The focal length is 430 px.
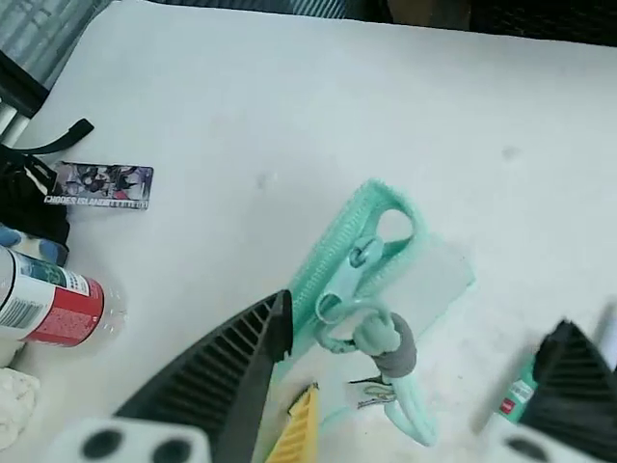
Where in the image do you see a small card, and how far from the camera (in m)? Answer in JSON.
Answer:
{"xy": [101, 184], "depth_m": 0.451}

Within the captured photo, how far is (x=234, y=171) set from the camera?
43.9cm

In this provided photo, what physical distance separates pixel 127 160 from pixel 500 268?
1.309 feet

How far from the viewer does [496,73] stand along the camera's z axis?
0.394 meters

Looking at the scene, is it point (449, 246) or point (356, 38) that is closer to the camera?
point (449, 246)

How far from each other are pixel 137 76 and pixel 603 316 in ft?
1.765

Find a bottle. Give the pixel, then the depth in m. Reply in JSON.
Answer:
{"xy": [48, 300], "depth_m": 0.330}

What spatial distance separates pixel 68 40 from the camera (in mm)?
606

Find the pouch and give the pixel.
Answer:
[371, 255]

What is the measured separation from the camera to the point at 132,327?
407mm

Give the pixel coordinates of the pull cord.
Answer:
(386, 348)

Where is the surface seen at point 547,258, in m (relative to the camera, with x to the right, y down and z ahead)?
(0.170, 0.019, 0.324)

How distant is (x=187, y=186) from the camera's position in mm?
449

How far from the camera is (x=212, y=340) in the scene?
11.2 cm

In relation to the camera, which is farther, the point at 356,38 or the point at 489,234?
the point at 356,38

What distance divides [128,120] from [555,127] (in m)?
0.445

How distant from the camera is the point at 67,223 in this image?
47.4 centimetres

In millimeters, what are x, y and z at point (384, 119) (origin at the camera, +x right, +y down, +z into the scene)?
(62, -107, 411)

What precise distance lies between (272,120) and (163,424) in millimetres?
397

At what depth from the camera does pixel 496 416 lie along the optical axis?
29.3 cm

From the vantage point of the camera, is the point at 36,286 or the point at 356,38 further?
the point at 356,38
